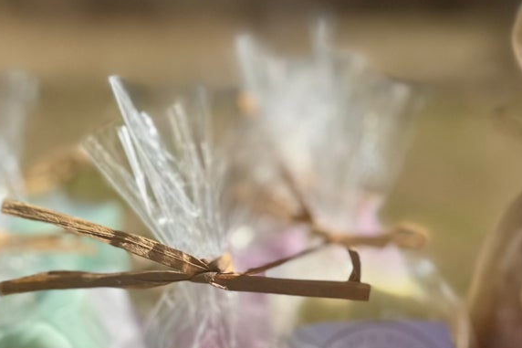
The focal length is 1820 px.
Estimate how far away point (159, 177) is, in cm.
47.9
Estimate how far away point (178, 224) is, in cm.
48.4
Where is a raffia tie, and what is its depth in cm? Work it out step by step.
Location: (170, 264)
Edges: (2, 212), (370, 291)
Size in the image = √((370 - 2)² + (291 - 212)²) = 376 px
True size ≈ 9.6 cm
Distance = focal length · true size / size in the image = 1820 · 9.6 / 376 = 46.5 cm
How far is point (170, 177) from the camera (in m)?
0.482
